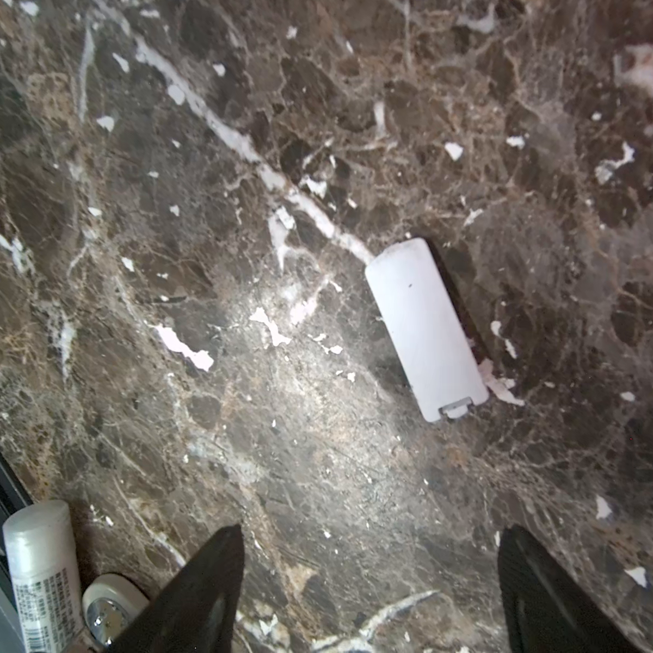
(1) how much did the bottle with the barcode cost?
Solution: can't tell from the photo.
(2) What forward advance puts the fingertips level with the battery cover seen at x=427, y=328, in millimeters? Digits only.
Solution: 58
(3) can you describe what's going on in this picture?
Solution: a camera is looking down at a brown marbled surface with pale veins and white patches, and a slim white plastic piece is lying on it. two dark gripper fingers poke in at the bottom, open and not holding anything. in the lower left corner there's a white container with a barcode and a small rounded white item beside it.
(4) What's the fingertip-to-target distance if the target is the white tube seen at x=42, y=570, in millimeters? Digits only.
Solution: 192
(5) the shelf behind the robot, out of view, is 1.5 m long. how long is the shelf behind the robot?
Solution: the shelf is 1.5 m long.
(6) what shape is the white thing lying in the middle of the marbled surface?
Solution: it's a long rectangle with rounded corners.
